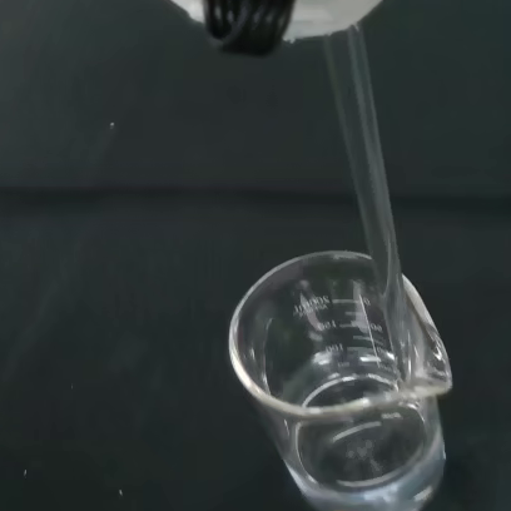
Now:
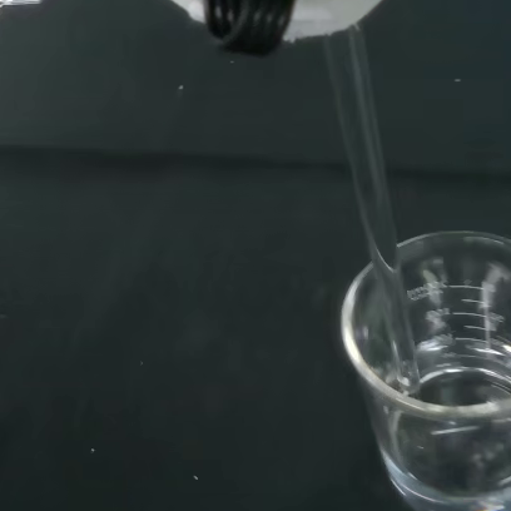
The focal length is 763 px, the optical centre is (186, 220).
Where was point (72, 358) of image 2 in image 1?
[6, 388]
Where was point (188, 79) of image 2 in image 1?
[118, 116]
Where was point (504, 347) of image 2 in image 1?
[386, 354]
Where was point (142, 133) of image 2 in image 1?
[75, 169]
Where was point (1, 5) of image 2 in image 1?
out of view
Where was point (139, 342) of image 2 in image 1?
[69, 369]
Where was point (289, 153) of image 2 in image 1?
[211, 183]
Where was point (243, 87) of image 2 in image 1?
[169, 121]
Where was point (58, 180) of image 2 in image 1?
out of view
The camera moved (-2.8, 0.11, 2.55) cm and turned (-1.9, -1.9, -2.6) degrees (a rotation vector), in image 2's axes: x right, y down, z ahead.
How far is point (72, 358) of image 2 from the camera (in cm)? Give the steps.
Same point in image 1: (6, 388)
Lens distortion: small
With the camera's turn undone = (6, 388) rotated by (1.9, 1.9, 2.6) degrees = (27, 353)
Parallax in x = 27 - 72 = -45 px
Pixels from centre = 27 - 186 = -159 px
Depth = (focal length · move right - pixels from centre · move ahead) / parallax = (763 · (-2.8) - (-159) · 2.55) / (-45) = (-2136.4 - (-405.45)) / (-45) = -1730.95 / (-45) = 38.5 cm
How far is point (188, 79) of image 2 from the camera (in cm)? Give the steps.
Same point in image 1: (118, 116)
Lens distortion: small
With the camera's turn undone = (118, 116) rotated by (1.9, 1.9, 2.6) degrees = (149, 88)
Parallax in x = 149 - 188 = -39 px
Pixels from centre = 149 - 186 = -37 px
Depth = (focal length · move right - pixels from centre · move ahead) / parallax = (763 · (-2.8) - (-37) · 2.55) / (-39) = (-2136.4 - (-94.35)) / (-39) = -2042.05 / (-39) = 52.4 cm
